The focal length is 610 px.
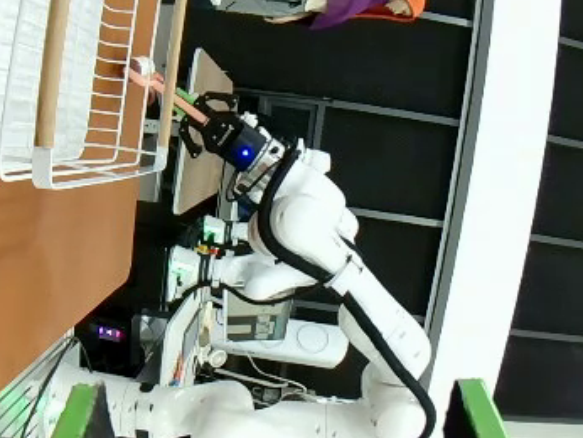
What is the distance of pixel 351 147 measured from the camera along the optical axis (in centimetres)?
396.2

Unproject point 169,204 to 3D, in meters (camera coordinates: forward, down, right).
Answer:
(2.339, -0.056, -0.473)

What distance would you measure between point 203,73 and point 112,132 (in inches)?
46.16

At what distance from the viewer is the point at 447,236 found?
396.5 centimetres

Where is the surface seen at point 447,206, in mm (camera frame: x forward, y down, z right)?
(3984, -85, 1038)

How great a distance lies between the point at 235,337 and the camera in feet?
10.025

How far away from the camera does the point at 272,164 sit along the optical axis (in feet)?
3.295

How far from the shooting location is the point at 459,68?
3.827 metres

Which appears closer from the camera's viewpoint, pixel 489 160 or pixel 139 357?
pixel 139 357

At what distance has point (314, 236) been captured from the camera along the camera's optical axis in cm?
93.3

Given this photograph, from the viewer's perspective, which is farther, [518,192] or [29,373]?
[518,192]

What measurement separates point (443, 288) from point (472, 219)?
1.655 feet

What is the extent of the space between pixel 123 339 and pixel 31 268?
1893 millimetres

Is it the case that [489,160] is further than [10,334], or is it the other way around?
[489,160]

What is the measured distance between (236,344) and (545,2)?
110.93 inches

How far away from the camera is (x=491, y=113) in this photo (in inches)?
144.31

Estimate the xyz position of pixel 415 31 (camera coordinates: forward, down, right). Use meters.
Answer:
(3.799, -1.221, 0.809)

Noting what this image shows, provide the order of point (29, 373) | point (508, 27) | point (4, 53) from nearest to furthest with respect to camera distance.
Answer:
1. point (4, 53)
2. point (29, 373)
3. point (508, 27)

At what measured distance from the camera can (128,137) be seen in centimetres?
109.8

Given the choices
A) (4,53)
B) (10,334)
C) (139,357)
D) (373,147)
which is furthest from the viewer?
(373,147)

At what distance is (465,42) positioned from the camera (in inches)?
149.39

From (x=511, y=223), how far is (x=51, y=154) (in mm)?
3728

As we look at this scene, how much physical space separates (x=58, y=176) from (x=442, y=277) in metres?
3.514
